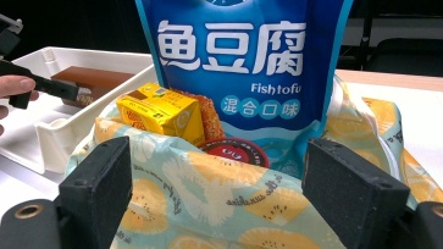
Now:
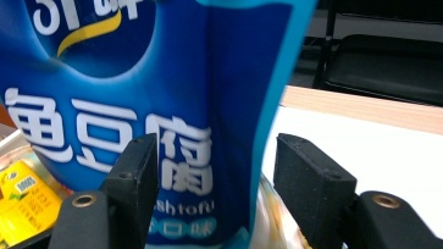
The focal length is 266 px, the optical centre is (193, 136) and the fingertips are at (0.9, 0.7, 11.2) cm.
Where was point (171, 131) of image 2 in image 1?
[278, 30]
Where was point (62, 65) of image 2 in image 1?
[202, 1]
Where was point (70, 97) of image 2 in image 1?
[204, 22]
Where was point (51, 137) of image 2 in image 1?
[186, 52]
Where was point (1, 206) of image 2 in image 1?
[150, 100]
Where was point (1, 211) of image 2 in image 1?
[151, 101]
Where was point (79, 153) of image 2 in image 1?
[205, 62]
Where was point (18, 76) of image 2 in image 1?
[170, 11]
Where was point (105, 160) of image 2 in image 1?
[226, 63]
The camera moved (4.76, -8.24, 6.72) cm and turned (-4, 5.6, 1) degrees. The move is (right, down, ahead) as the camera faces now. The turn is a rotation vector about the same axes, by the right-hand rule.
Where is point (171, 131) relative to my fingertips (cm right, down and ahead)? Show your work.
Same point in image 1: (278, 30)
Lens distortion: small
Corrected for the turn = (278, 30) rotated by (4, -5.6, -1) degrees = (250, 10)
Parallax in y = 10 - 131 = -121 px
Pixels from centre = 10 - 136 = -126 px
Depth = (focal length * move down - pixels from centre * move ahead) / parallax = (266 * (-8.24) - (-126) * 6.72) / (-121) = (-2191.84 - (-846.72)) / (-121) = -1345.12 / (-121) = 11.1 cm
Right of the camera = (x - centre x) * depth / focal length = (171 - 193) * 11.1 / 266 = -0.9 cm
Down from the camera = (y - centre y) * depth / focal length = (131 - 136) * 11.1 / 266 = -0.2 cm
Offset = (right, down, depth) - fingertips = (-0.9, -0.2, 11.1) - (0.9, 0.7, 11.2) = (-1.8, -0.9, -0.1) cm
Would the fingertips close on that exact spot? yes
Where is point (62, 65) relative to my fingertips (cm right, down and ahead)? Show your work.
Same point in image 1: (202, 1)
Lens distortion: small
Corrected for the turn = (202, 1) rotated by (4, -5.6, -1) degrees = (173, -23)
Parallax in x = 173 - 62 = 111 px
Pixels from centre = 173 - 193 = -20 px
Depth = (focal length * move right - pixels from centre * move ahead) / parallax = (266 * 4.76 - (-20) * 6.72) / 111 = (1266.16 - (-134.4)) / 111 = 1400.56 / 111 = 12.6 cm
Right of the camera = (x - centre x) * depth / focal length = (62 - 193) * 12.6 / 266 = -6.2 cm
Down from the camera = (y - centre y) * depth / focal length = (65 - 136) * 12.6 / 266 = -3.4 cm
Offset = (right, down, depth) - fingertips = (-6.2, -3.4, 12.6) - (0.9, 0.7, 11.2) = (-7.1, -4.1, 1.4) cm
Would the fingertips close on that exact spot? no
